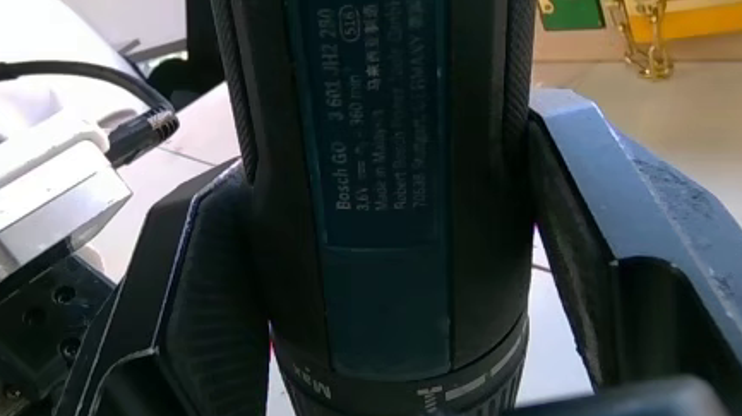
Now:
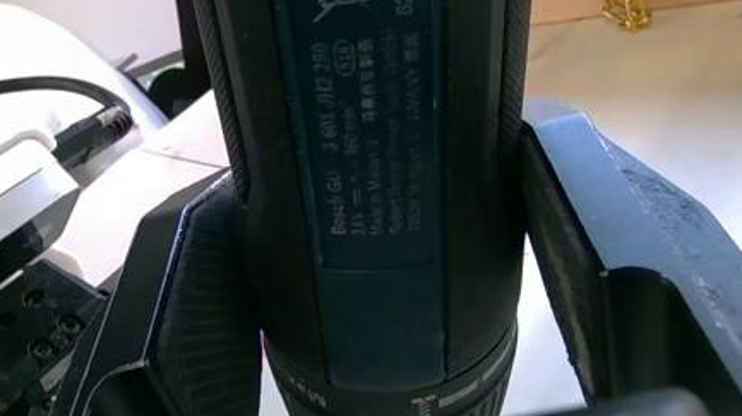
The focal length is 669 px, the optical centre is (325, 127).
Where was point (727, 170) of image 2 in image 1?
hidden
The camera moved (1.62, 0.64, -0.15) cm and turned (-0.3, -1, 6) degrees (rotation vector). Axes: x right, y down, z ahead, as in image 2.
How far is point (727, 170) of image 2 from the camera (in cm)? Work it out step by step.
In image 1: hidden, so can't triangulate
Depth ≈ 28.4 cm
